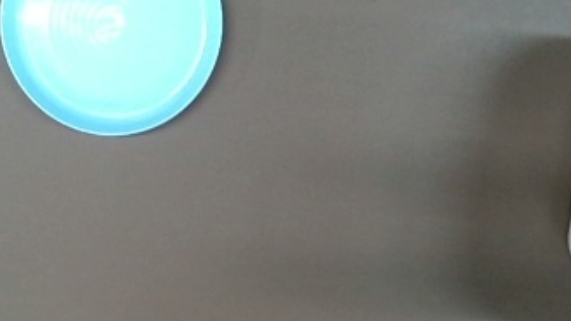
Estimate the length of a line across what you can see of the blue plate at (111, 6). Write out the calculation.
True size ≈ 18.4 cm
Edges: (0, 21), (221, 21)
Size in the image = 221 − 0 = 221 px
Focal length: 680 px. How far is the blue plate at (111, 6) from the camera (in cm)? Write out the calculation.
Depth = focal length × true size ÷ size in the image = 680 × 18.4 ÷ 221 = 56.6 cm
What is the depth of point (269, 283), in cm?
61.4
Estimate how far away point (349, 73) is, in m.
0.581
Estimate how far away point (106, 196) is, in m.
0.601
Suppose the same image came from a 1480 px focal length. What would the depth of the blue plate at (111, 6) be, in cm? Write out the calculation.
Depth = focal length × true size ÷ size in the image = 1480 × 18.4 ÷ 221 = 123.2 cm
